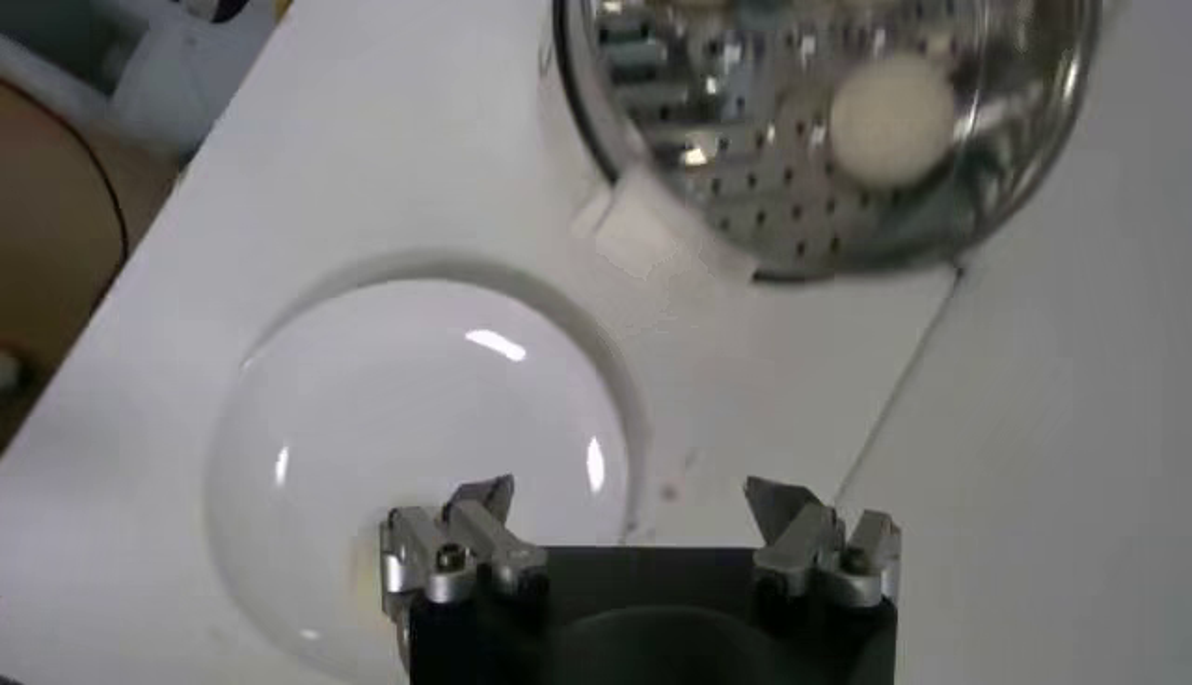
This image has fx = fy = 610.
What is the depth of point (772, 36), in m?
0.365
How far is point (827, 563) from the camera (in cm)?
15.4
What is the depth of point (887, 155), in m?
0.351
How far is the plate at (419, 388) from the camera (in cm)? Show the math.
Real span ≈ 30.4 cm
Edge pixels: (223, 581), (580, 349)
Apparent span = √((580 - 223)² + (581 - 349)²) = 426 px
Distance from the camera = focal length · real span / apparent span = 610 · 30.4 / 426 = 43.5 cm
